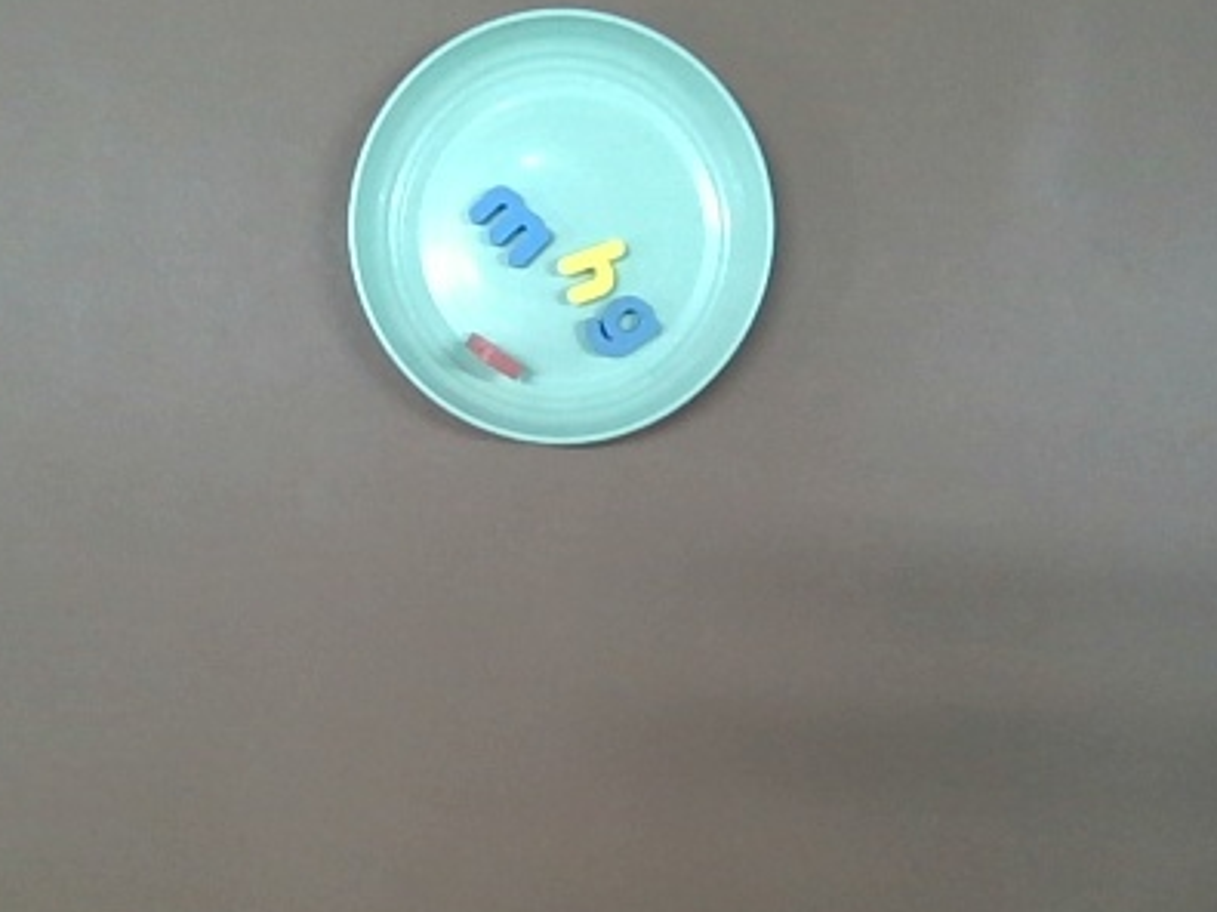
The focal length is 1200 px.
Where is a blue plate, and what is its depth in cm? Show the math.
Position in the image: (549, 137)
Endpoints: (560, 10), (560, 442)
Size in pixels = 442 - 10 = 432 px
Actual size: about 19.9 cm
Depth = focal length * actual size / size in pixels = 1200 * 19.9 / 432 = 55.3 cm
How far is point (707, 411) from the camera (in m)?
0.598
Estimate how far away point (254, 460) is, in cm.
59.7
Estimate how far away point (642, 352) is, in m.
0.587
